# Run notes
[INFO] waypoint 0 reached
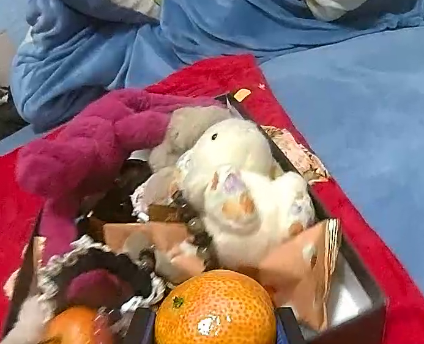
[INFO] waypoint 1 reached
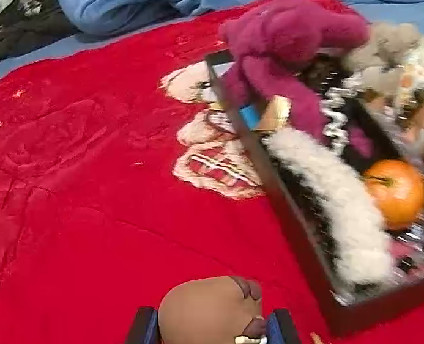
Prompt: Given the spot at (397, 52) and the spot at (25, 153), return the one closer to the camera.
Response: The spot at (397, 52)

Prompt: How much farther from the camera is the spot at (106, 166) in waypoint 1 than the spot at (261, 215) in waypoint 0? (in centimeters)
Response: 13.5 centimeters

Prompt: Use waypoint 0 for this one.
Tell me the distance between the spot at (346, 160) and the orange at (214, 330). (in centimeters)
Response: Around 25.9 centimeters

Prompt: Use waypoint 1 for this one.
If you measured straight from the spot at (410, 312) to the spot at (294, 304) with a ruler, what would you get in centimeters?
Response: Around 6.4 centimeters

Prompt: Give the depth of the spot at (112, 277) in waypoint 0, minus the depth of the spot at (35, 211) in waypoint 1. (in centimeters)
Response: -8.9 centimeters

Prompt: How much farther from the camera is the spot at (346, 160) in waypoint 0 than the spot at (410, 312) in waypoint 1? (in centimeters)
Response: 15.4 centimeters

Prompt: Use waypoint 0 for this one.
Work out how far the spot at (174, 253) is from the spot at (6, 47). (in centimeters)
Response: Around 128.5 centimeters

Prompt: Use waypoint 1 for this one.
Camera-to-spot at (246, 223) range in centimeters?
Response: Around 24.1 centimeters

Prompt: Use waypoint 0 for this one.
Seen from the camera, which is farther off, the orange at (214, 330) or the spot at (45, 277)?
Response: The spot at (45, 277)

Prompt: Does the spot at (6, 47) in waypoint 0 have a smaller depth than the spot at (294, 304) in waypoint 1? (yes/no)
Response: No

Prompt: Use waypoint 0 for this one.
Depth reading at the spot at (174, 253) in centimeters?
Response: Around 21.2 centimeters

